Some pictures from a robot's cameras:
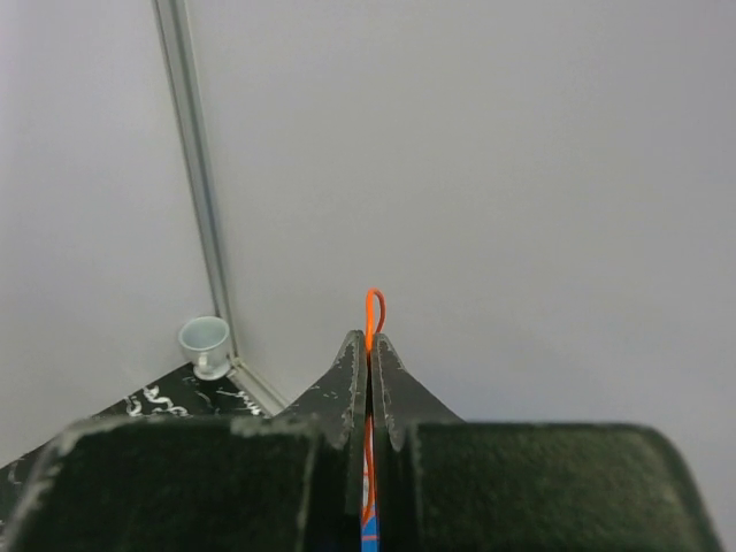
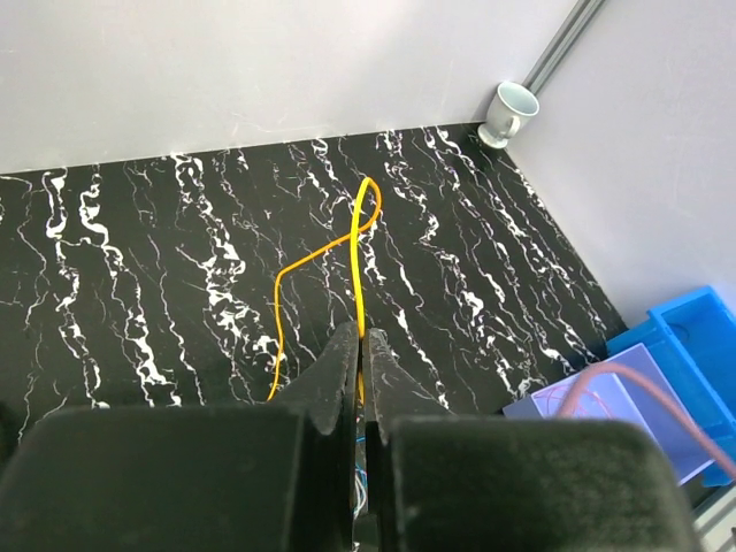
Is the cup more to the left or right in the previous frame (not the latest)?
left

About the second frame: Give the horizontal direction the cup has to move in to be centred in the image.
left

